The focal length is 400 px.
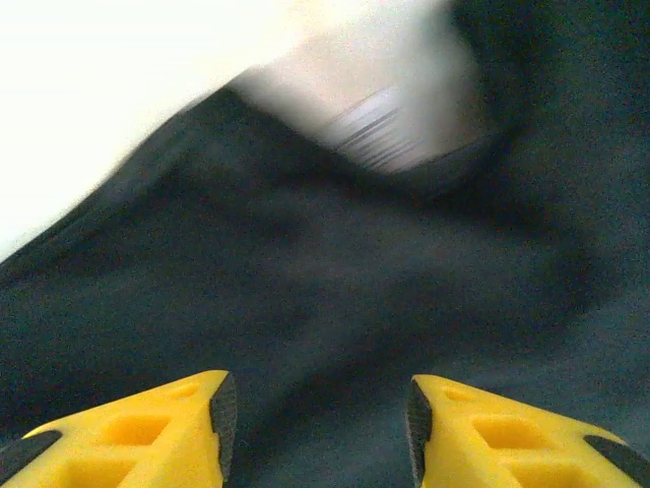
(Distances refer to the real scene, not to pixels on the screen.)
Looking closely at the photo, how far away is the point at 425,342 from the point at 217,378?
9.9 cm

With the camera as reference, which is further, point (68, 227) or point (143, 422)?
point (68, 227)

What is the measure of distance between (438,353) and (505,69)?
0.121 metres

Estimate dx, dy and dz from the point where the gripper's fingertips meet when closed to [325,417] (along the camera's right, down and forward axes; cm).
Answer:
(0.2, 3.3, 6.5)

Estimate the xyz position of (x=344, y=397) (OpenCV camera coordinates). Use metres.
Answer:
(0.010, 0.059, 0.158)

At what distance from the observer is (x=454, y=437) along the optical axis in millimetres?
65

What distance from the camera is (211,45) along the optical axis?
13.7 cm

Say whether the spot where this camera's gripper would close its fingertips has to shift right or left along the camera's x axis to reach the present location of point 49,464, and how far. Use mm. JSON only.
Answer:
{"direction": "left", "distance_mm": 39}

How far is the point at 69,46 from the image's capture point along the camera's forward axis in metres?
0.123

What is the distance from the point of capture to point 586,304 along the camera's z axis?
0.171 meters

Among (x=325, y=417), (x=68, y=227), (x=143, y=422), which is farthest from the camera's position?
(x=325, y=417)

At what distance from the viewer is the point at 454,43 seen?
17.1cm

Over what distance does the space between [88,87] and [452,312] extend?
0.152 m

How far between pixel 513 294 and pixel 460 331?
0.089ft

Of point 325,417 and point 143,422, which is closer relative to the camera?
point 143,422

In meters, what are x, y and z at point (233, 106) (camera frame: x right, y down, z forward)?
(-0.030, -0.050, 0.143)

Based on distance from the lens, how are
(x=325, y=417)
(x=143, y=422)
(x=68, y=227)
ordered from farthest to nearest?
(x=325, y=417) → (x=68, y=227) → (x=143, y=422)

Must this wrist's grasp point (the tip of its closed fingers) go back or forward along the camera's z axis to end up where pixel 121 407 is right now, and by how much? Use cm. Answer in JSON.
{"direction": "back", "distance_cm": 2.2}

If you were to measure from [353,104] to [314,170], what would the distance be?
0.107ft

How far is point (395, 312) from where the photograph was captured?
15.5cm

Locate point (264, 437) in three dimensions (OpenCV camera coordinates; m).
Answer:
(-0.021, 0.073, 0.152)

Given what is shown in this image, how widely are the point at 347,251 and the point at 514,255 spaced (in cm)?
7.0

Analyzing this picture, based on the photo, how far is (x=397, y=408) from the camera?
0.162 m

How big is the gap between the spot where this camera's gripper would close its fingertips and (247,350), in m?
0.058

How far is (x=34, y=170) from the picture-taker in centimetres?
12.4

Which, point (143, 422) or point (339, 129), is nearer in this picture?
point (143, 422)

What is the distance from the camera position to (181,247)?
0.140 metres
